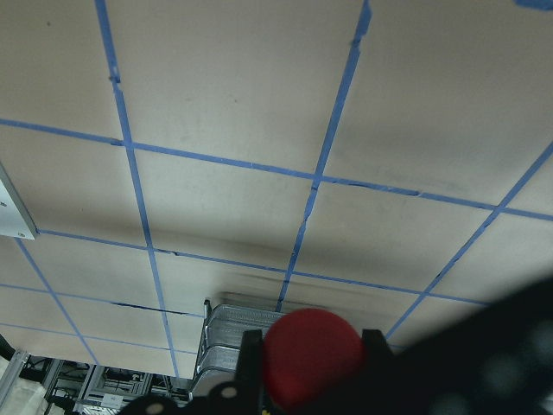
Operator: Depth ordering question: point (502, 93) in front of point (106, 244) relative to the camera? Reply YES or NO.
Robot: YES
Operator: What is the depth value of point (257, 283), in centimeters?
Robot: 73.1
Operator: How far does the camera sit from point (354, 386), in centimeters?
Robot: 12.8
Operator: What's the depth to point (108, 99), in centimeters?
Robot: 44.9
